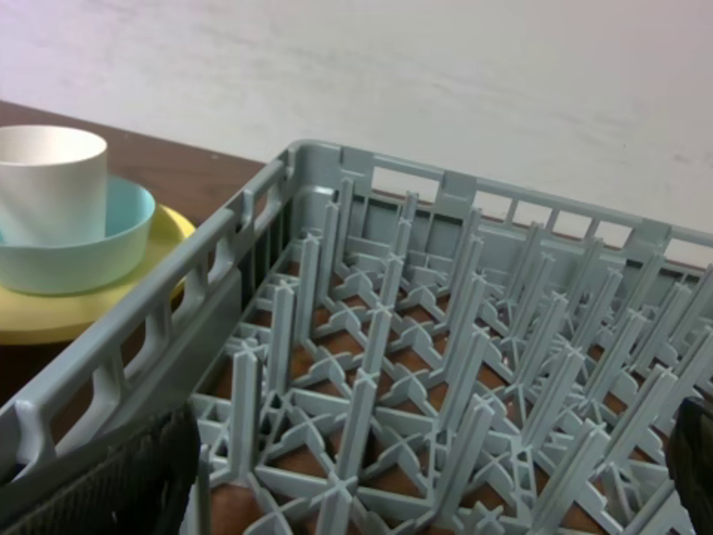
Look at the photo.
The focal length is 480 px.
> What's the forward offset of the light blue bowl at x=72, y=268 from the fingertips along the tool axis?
Something like 206 millimetres.
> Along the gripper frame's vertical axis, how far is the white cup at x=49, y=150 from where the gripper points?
Looks like 4 millimetres up.
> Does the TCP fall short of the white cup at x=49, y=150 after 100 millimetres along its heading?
Yep.
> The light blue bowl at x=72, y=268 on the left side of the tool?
Yep.
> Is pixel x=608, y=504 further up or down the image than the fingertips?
In the image, pixel x=608, y=504 appears further down.
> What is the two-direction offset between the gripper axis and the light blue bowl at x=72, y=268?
Move 230 millimetres left and 59 millimetres down.
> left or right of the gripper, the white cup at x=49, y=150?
Left, no doubt.
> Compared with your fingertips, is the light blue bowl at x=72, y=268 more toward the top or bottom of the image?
The light blue bowl at x=72, y=268 is closer to the top edge than the fingertips.
